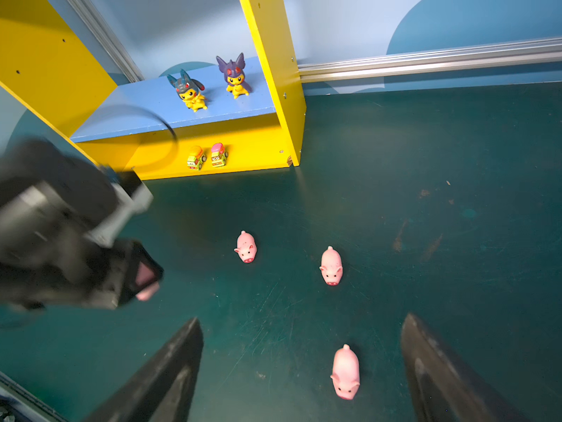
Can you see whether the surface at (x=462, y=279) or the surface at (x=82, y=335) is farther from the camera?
The surface at (x=82, y=335)
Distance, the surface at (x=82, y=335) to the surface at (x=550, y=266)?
28.6 inches
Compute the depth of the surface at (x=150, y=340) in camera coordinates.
15.9 inches
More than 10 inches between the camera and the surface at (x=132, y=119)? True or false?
True
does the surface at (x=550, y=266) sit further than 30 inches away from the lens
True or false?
False
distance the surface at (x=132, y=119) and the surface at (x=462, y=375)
25.0 inches
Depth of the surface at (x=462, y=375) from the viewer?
2.6 inches
